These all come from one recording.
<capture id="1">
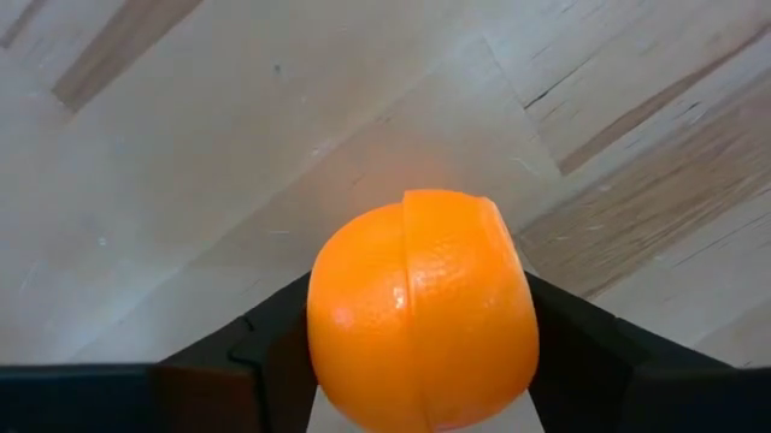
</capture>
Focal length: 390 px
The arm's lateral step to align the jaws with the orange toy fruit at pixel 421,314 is 4mm left.
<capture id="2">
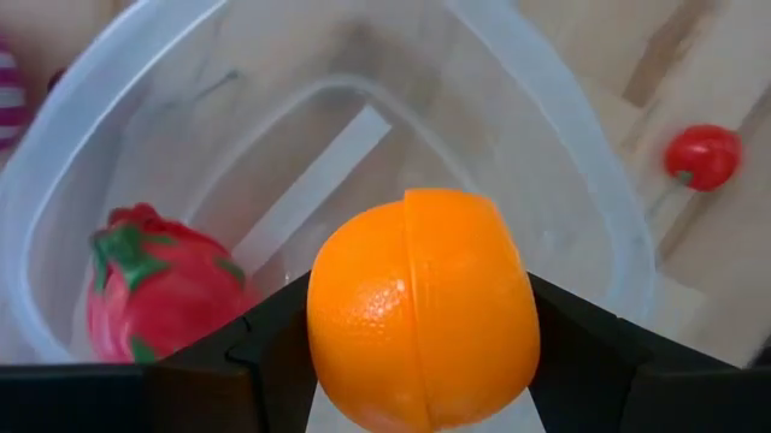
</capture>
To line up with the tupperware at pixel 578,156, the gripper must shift right.
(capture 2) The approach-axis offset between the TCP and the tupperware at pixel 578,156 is 60mm.
